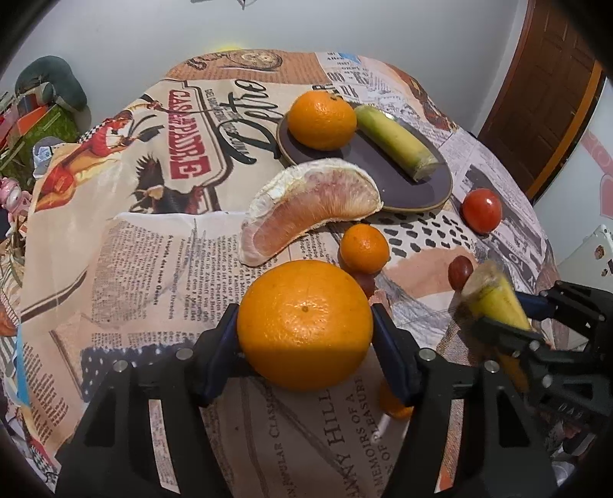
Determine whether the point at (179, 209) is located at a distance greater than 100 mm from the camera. yes
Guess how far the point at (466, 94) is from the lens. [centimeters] approx. 130.8 cm
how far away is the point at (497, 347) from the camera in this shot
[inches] approx. 4.0 in
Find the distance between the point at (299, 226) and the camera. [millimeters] approx. 159 mm
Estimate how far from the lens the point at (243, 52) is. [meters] approx. 0.402 m
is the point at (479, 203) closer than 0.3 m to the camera yes
